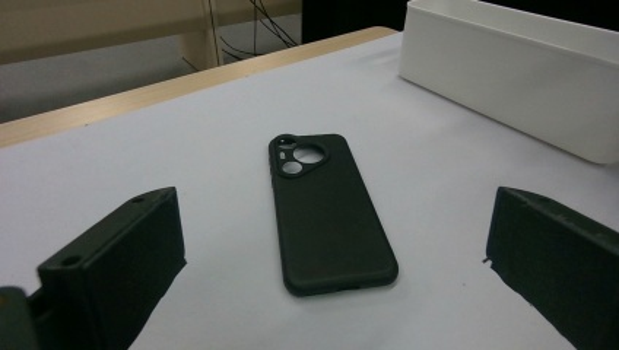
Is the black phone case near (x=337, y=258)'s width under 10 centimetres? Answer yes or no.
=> yes
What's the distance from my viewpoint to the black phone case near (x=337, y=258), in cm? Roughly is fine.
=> 21 centimetres, roughly.
